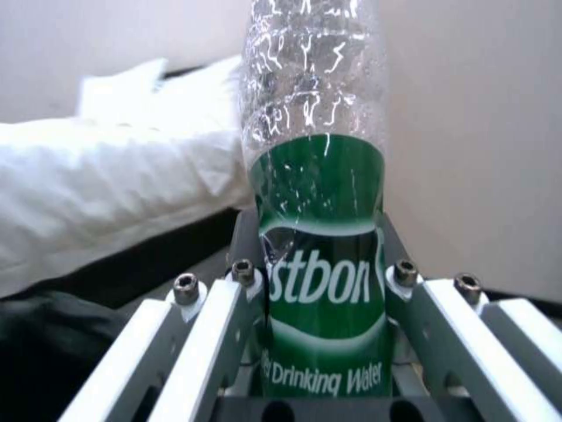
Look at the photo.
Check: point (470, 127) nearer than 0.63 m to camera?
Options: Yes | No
No
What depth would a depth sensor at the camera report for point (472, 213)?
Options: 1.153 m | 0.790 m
1.153 m
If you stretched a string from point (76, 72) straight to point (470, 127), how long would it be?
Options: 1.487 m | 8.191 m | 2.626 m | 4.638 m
2.626 m
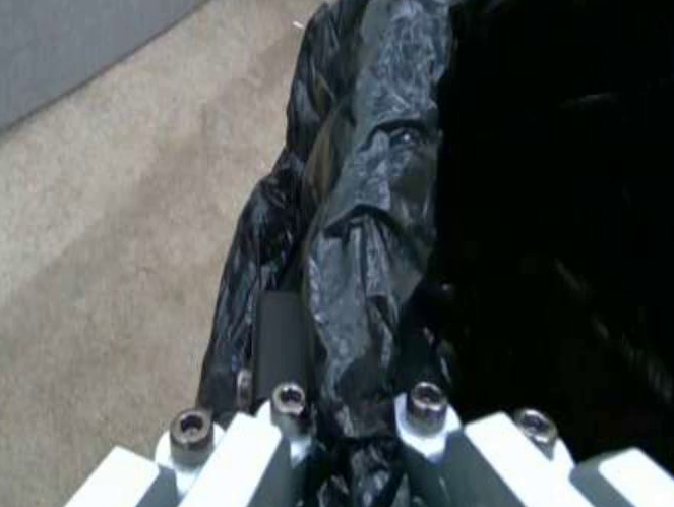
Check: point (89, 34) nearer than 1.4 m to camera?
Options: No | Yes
Yes
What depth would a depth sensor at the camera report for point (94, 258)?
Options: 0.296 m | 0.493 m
0.493 m
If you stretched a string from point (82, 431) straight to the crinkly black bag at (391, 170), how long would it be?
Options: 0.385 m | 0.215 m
0.385 m
